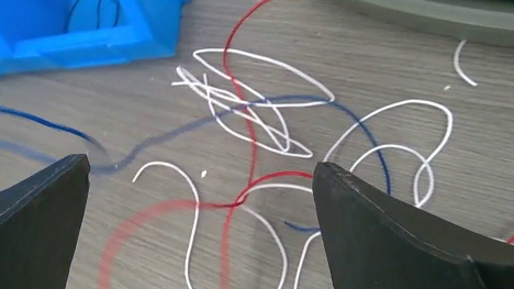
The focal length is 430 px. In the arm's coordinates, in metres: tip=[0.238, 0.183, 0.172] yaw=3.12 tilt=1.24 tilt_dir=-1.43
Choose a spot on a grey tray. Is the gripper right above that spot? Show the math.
Grey tray: pixel (489, 20)
Going straight down, the gripper lands at: (305, 215)
Error right in the picture ~ 0.111 m
Error up in the picture ~ 0.081 m
Picture right, in the arm's axes = (cos(yaw), sin(yaw)) = (cos(3.12), sin(3.12)) = (-1.000, 0.022)
Picture up, in the arm's axes = (-sin(yaw), cos(yaw)) = (-0.022, -1.000)
Move = error right * picture right + error up * picture up = 0.111 * (-1.000, 0.022) + 0.081 * (-0.022, -1.000) = (-0.113, -0.079) m
Goal = tip + move = (0.238, 0.183) + (-0.113, -0.079) = (0.125, 0.104) m
Distance to move = sqrt((-0.113)**2 + (-0.079)**2) = 0.138 m
Lined up (within 0.02 m)? 0.138 >= 0.02, so no
